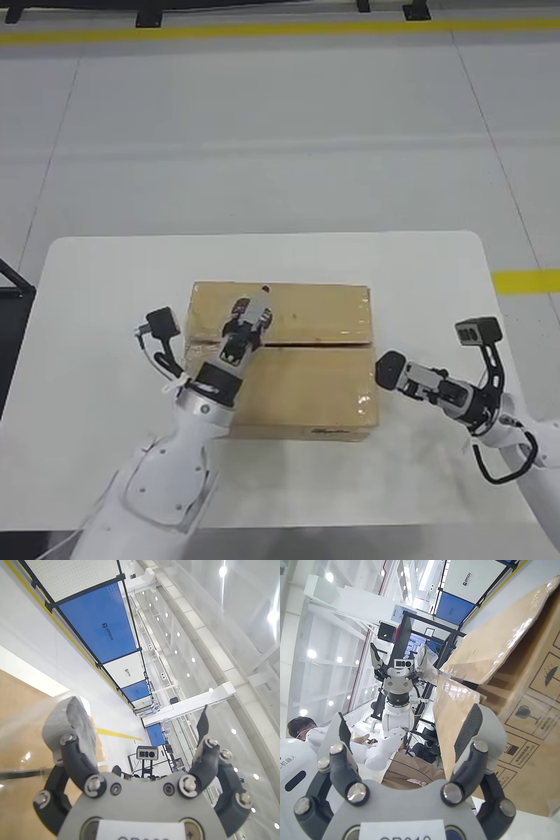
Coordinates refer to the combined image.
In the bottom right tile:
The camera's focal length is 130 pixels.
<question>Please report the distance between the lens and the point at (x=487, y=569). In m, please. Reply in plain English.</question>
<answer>From the lens, the point at (x=487, y=569) is about 2.221 m away.</answer>
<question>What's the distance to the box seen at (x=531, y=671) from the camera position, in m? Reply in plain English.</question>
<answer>The distance from the camera to the box seen at (x=531, y=671) is 0.112 m.</answer>
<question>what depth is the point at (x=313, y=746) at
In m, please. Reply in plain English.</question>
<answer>From the viewpoint of this photo, the point at (x=313, y=746) is 0.489 m away.</answer>
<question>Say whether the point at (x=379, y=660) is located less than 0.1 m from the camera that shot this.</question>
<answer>no</answer>
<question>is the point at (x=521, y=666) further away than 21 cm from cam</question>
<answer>no</answer>
